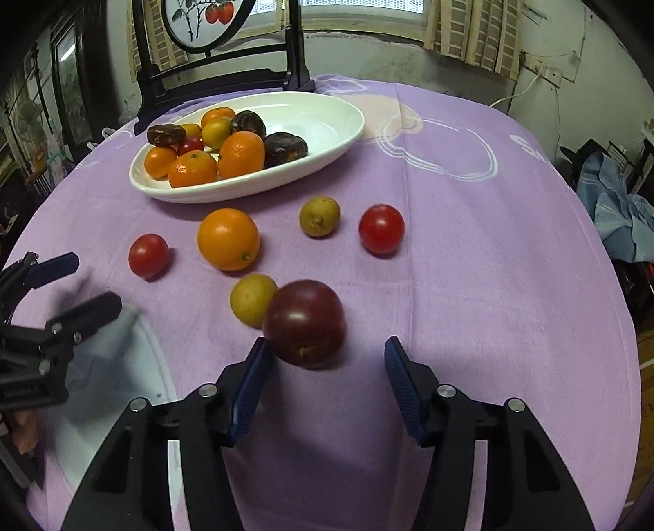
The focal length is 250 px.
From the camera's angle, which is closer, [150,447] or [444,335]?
[150,447]

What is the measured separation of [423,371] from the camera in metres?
0.087

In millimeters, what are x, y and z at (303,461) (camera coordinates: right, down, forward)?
(-11, 84, 93)

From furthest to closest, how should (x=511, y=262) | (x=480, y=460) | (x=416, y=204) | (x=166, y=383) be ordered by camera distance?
(x=416, y=204)
(x=511, y=262)
(x=166, y=383)
(x=480, y=460)

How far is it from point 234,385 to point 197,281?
94mm

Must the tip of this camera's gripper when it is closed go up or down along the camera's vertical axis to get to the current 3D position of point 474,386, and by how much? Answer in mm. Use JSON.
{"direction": "down", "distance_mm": 20}

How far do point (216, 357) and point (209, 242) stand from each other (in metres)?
0.064

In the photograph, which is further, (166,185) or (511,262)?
(166,185)

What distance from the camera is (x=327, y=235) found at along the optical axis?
16.9 centimetres

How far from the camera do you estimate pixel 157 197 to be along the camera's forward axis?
15.7cm

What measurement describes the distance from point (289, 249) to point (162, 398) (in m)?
0.122

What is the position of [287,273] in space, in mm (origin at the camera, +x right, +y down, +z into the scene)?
(-25, -4, 152)

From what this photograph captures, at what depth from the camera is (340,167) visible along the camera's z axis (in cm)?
21.5

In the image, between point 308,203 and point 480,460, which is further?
point 308,203

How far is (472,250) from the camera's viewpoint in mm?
156

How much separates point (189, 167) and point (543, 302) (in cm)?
28.4

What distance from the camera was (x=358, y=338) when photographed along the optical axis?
5.07 inches

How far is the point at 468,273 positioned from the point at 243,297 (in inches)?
5.36

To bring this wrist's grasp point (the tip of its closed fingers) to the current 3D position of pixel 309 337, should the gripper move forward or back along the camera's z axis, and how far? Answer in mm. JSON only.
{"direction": "back", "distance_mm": 30}

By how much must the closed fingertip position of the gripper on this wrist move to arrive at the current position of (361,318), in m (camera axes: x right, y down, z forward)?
(0.017, -0.015, 0.006)

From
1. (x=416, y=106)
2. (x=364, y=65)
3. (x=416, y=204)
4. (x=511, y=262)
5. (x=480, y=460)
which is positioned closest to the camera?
(x=480, y=460)

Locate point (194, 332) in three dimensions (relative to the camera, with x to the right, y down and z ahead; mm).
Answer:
(-77, 31, 128)

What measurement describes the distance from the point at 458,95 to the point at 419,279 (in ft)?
3.313

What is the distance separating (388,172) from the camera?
0.676ft

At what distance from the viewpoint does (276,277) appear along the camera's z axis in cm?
15.0

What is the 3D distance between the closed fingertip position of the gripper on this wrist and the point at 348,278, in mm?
43

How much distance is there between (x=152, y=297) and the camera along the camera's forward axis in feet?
0.457
